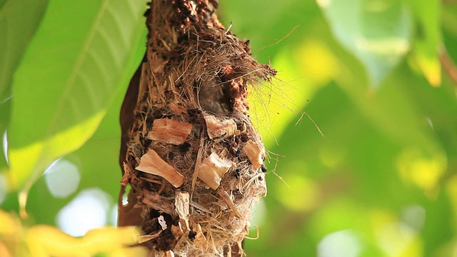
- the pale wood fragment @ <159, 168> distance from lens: 39.6 centimeters
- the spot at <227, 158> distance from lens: 41.0 centimeters
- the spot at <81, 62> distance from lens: 43.4 centimeters
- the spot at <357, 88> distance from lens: 50.2 centimeters
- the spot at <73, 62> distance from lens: 43.2 centimeters
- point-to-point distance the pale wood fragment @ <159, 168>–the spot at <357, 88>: 15.2 centimeters
